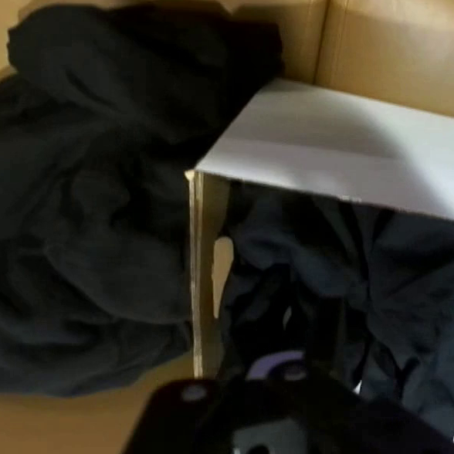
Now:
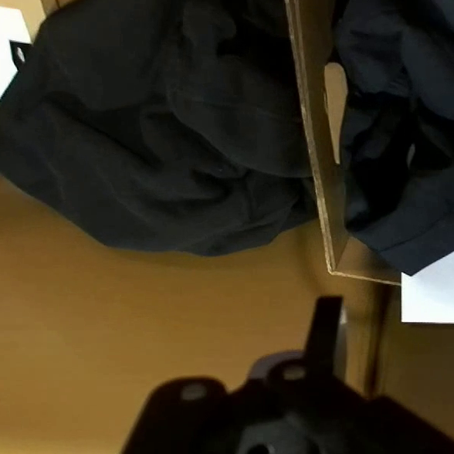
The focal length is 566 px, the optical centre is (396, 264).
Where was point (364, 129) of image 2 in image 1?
[246, 292]
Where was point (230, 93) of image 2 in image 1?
[117, 256]
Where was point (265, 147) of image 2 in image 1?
[144, 300]
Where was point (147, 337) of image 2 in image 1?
out of view
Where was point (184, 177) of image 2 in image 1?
[53, 325]
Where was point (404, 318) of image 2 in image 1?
out of view
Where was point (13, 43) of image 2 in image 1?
out of view
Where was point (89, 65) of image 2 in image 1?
out of view
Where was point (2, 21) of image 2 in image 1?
out of view
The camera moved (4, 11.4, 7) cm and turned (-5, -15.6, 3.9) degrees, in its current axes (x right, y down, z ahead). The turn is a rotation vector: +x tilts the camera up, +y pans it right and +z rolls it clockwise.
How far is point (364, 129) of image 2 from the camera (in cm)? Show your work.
In image 1: (246, 292)
Lens distortion: small
Without the rotation = (246, 292) rotated by (5, 15.6, -3.9) degrees = (404, 247)
Shift in y = 247 - 129 = 118 px
Pixels from centre = 247 - 264 = -17 px
Depth = (focal length * move down - pixels from centre * move ahead) / shift = (566 * 11.4 - (-17) * 7) / 118 = (6452.4 - (-119)) / 118 = 6571.4 / 118 = 55.7 cm
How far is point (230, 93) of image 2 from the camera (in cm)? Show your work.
In image 1: (117, 256)
Lens distortion: small
Without the rotation = (117, 256) rotated by (5, 15.6, -3.9) degrees = (287, 221)
Shift in y = 221 - 93 = 128 px
Pixels from centre = 221 - 264 = -43 px
Depth = (focal length * move down - pixels from centre * move ahead) / shift = (566 * 11.4 - (-43) * 7) / 128 = (6452.4 - (-301)) / 128 = 6753.4 / 128 = 52.8 cm
